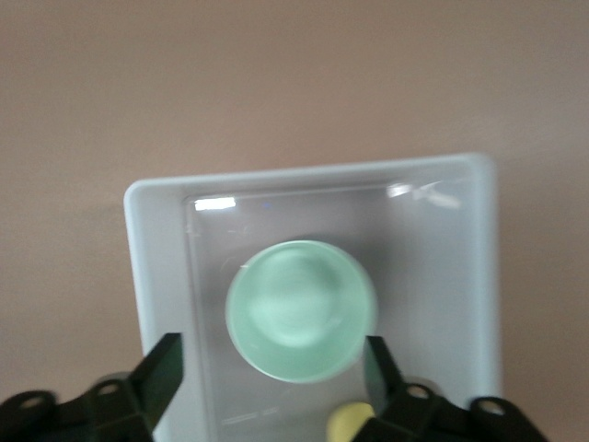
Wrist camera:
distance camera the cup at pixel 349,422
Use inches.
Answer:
Approx. 13.3 in.
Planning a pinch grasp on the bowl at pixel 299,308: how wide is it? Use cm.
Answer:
Approx. 14.6 cm.
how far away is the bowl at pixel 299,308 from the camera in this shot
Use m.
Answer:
Approx. 0.349 m.
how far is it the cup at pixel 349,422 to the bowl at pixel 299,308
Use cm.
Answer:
Approx. 11.7 cm.
